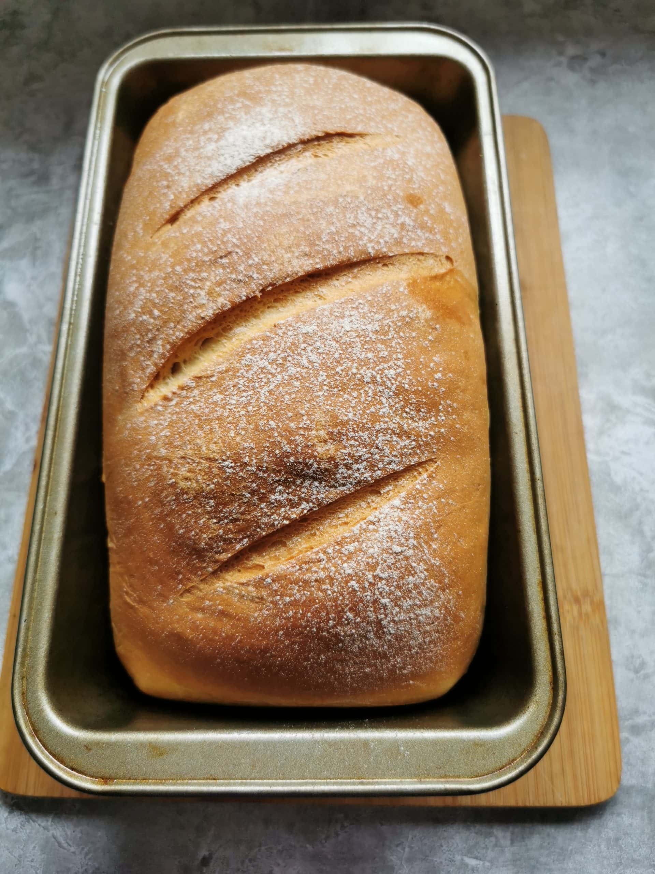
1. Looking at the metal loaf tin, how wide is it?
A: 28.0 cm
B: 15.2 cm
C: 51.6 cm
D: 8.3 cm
B
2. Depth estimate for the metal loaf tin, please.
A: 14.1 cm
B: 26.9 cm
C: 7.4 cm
B
